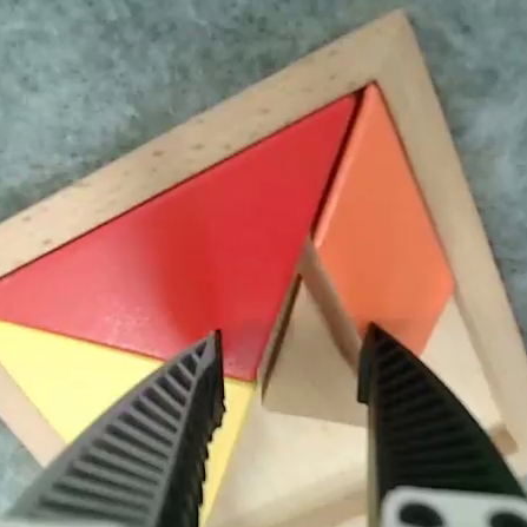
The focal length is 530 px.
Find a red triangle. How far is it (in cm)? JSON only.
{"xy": [195, 262], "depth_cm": 11.9}
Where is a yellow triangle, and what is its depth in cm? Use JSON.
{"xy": [72, 377], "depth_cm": 12.8}
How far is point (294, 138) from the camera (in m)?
0.110
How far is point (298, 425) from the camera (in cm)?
14.5
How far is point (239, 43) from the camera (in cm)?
11.2
